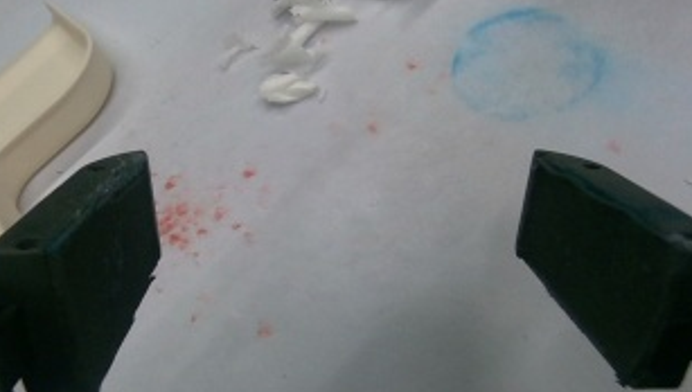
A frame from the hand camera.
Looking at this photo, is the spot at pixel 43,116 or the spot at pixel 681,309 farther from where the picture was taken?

spot at pixel 43,116

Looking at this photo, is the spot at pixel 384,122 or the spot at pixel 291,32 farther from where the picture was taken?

spot at pixel 291,32

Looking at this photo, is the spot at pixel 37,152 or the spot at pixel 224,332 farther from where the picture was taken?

spot at pixel 37,152

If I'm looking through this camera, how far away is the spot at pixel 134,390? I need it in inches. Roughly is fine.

5

